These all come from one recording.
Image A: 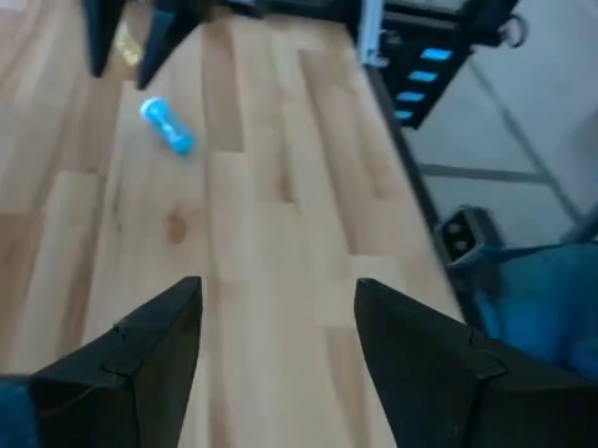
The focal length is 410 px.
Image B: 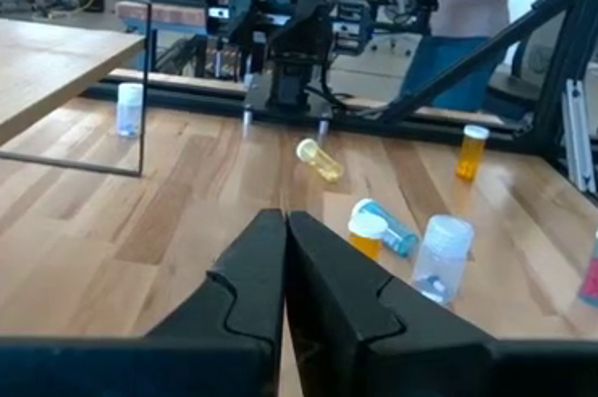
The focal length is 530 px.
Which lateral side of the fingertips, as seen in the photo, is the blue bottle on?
right
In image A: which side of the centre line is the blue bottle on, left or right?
left
